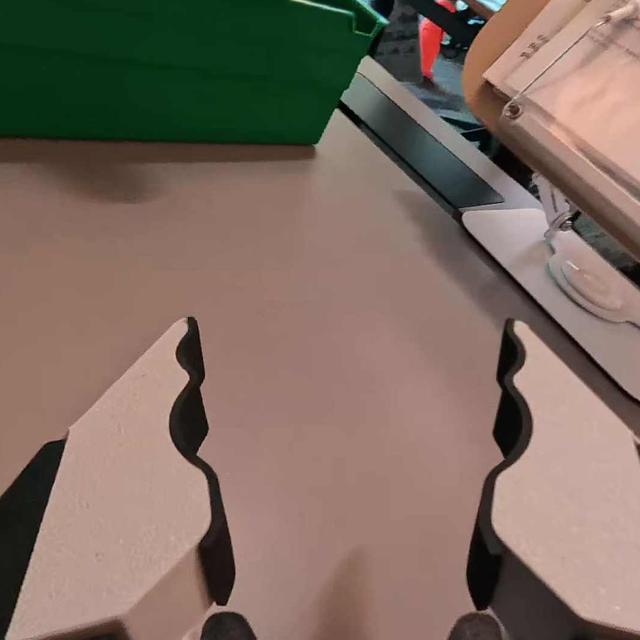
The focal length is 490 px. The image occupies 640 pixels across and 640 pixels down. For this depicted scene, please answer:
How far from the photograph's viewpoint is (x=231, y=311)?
10.11 inches

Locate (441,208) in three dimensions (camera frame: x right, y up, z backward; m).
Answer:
(0.112, 0.096, -0.440)

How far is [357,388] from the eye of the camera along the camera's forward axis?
25.0 cm

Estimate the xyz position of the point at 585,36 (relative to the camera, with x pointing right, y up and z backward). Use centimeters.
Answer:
(17.3, 18.0, -32.0)

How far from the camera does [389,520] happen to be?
0.201 meters

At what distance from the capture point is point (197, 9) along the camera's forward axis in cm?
28.5

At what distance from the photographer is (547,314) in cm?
37.8

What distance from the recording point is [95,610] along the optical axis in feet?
0.198

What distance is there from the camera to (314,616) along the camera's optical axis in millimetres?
164

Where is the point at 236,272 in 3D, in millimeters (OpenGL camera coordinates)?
(-45, 24, -280)

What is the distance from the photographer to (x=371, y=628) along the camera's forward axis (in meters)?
0.167

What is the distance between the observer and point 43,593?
2.46 inches
